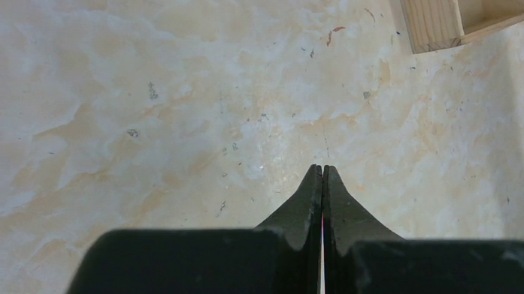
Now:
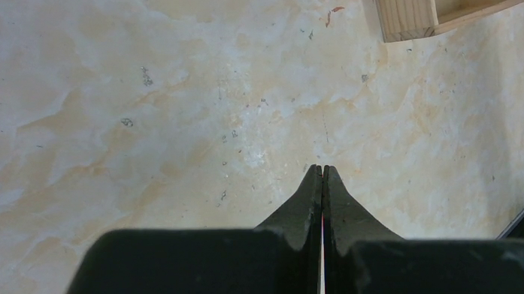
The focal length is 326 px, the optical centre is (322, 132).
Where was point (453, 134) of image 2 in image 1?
[462, 153]
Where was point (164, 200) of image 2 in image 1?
[164, 208]
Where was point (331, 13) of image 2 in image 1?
[332, 32]
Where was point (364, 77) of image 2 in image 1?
[366, 94]
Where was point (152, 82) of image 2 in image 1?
[157, 96]
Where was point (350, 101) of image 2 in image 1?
[352, 117]
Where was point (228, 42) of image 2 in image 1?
[231, 59]
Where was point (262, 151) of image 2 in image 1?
[261, 164]
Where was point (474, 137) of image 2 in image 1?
[485, 156]
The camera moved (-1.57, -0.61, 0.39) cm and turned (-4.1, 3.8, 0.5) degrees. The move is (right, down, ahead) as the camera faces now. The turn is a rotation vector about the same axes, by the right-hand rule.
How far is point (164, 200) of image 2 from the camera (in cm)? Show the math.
Same point in image 1: (164, 208)
Lens distortion: small
Without the rotation = (164, 208) rotated by (4.1, -3.8, -0.5) degrees = (140, 187)
Shift in x = 140 - 164 = -24 px
Pixels from centre = 140 - 322 = -182 px
Depth = (focal length * move right - pixels from centre * move ahead) / shift = (326 * (-1.57) - (-182) * 0.39) / (-24) = (-511.82 - (-70.98)) / (-24) = -440.84 / (-24) = 18.4 cm
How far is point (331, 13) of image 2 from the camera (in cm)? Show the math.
Same point in image 1: (332, 32)
Lens distortion: small
Without the rotation = (332, 32) rotated by (4.1, -3.8, -0.5) degrees = (309, 6)
Shift in x = 309 - 331 = -22 px
Pixels from centre = 309 - 322 = -13 px
Depth = (focal length * move right - pixels from centre * move ahead) / shift = (326 * (-1.57) - (-13) * 0.39) / (-22) = (-511.82 - (-5.07)) / (-22) = -506.75 / (-22) = 23.0 cm
